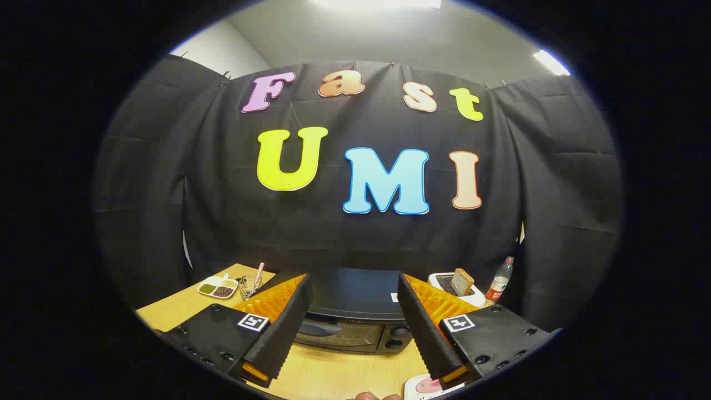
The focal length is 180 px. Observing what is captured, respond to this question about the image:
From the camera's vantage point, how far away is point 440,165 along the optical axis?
67.5 cm

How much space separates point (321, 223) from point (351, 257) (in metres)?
0.193

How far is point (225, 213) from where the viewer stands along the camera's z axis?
2.149ft

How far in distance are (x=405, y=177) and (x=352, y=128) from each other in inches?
12.20

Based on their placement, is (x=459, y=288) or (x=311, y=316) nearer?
(x=311, y=316)

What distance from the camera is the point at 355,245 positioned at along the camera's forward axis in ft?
2.214

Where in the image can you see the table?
(333,375)

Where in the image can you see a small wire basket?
(250,286)

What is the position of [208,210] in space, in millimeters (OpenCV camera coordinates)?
(-714, 40, 607)

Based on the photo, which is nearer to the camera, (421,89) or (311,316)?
(311,316)

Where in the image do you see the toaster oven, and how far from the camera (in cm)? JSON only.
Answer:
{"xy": [350, 311], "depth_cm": 27.0}

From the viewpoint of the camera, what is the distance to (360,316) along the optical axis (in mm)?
253

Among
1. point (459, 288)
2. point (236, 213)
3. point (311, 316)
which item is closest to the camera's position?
point (311, 316)

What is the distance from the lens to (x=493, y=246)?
668 millimetres

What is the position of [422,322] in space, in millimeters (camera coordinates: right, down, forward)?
(35, 77, 74)

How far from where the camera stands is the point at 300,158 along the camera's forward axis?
0.664 meters

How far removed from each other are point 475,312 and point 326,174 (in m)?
0.664

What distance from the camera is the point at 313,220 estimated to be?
67.1 cm

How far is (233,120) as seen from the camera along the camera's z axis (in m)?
0.644

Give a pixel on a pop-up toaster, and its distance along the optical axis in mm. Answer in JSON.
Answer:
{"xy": [477, 299], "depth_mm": 294}

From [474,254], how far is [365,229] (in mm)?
538

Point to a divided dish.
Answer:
[218, 287]

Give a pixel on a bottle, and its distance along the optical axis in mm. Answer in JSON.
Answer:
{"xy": [500, 279], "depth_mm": 408}
